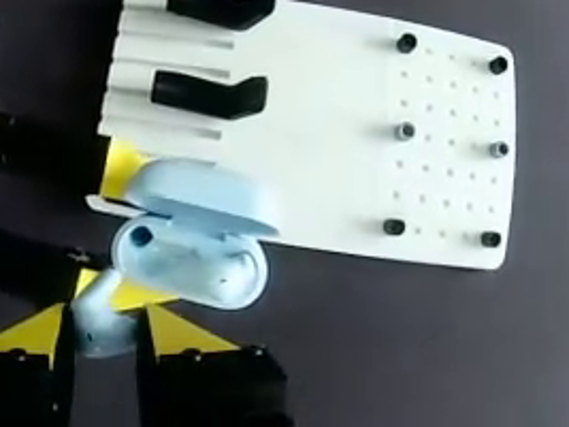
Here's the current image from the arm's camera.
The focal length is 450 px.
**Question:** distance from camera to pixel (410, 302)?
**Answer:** Around 11.9 inches

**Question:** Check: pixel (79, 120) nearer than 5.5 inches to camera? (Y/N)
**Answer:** N

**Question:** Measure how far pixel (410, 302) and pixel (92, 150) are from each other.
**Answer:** Around 9.4 inches

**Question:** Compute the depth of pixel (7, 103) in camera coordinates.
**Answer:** Around 10.5 inches

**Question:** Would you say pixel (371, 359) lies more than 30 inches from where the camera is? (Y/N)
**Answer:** N

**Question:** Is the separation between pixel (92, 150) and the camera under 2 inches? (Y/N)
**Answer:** N

